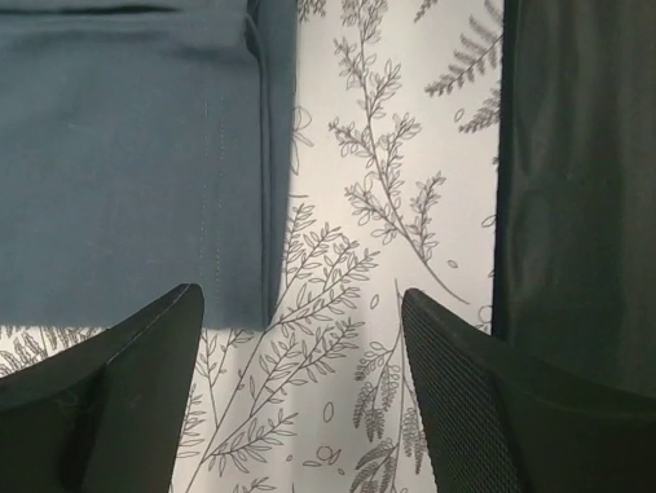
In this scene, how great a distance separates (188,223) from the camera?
19.6 cm

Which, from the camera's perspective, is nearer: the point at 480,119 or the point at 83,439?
the point at 83,439

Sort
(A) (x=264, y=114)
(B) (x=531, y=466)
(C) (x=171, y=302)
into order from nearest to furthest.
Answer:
(B) (x=531, y=466) < (C) (x=171, y=302) < (A) (x=264, y=114)

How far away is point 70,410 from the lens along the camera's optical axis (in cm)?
6.9

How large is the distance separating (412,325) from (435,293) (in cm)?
6.5

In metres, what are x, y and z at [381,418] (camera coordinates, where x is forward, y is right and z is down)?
(0.201, 0.021, 0.067)

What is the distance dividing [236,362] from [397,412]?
66 mm

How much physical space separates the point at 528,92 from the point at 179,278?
15.4 centimetres

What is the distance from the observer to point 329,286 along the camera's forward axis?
0.652 ft

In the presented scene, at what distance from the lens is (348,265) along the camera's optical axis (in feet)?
0.65

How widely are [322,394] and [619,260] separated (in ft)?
0.42

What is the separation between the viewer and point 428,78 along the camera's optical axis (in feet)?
0.65

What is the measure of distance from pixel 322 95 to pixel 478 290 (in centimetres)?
9.7

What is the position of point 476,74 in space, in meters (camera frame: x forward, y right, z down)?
(0.198, 0.058, -0.067)

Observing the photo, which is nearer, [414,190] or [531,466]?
[531,466]

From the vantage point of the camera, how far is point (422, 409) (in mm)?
127

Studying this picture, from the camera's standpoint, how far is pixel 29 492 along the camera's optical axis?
2.37 inches

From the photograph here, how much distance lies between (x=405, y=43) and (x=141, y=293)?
0.466 ft

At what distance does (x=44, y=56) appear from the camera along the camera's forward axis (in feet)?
0.63

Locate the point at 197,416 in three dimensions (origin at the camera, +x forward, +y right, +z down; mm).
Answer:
(199, -52, 67)

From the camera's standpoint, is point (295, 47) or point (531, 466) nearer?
point (531, 466)

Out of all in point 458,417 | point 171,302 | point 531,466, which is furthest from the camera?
point 171,302

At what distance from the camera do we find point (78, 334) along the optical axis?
0.20 meters
